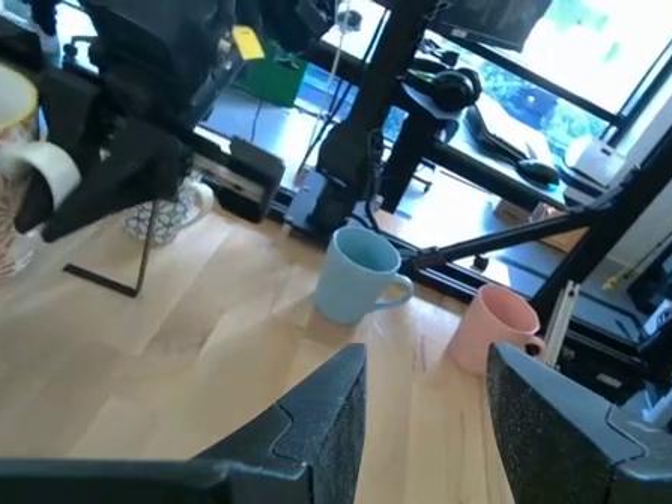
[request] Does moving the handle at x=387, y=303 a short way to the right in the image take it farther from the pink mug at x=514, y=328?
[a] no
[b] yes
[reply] a
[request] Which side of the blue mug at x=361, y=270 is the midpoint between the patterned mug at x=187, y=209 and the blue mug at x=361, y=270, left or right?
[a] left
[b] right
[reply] a
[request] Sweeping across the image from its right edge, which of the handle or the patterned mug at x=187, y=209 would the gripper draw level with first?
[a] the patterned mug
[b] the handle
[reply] b
